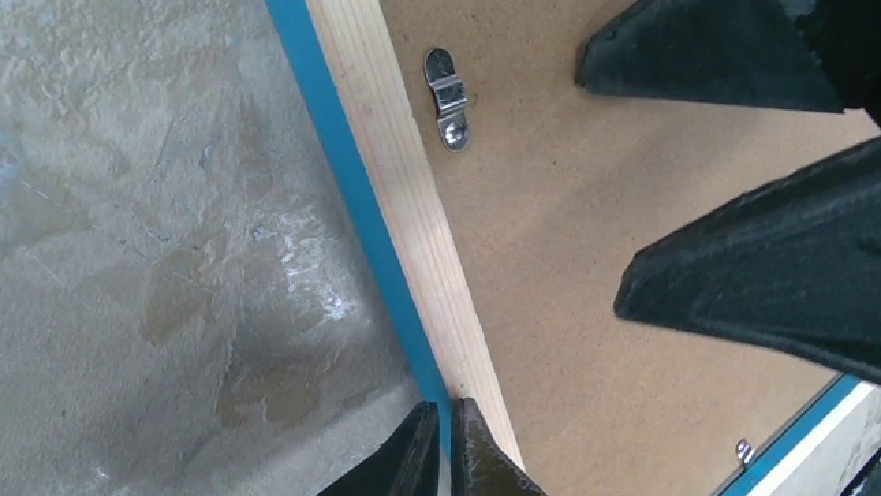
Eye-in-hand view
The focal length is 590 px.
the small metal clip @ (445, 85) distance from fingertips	78 mm
